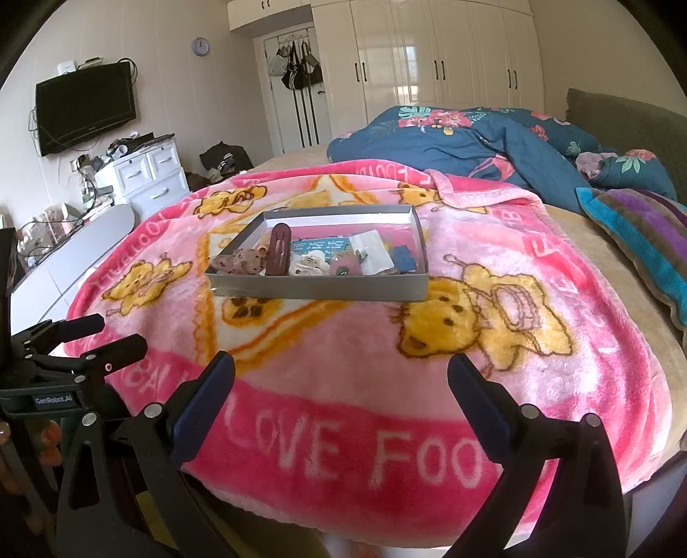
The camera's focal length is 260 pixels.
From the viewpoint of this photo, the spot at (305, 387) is 22.5 cm away.
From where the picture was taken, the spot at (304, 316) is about 30.6 cm away.
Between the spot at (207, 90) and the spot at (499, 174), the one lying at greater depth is the spot at (207, 90).
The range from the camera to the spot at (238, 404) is 21.7 cm.
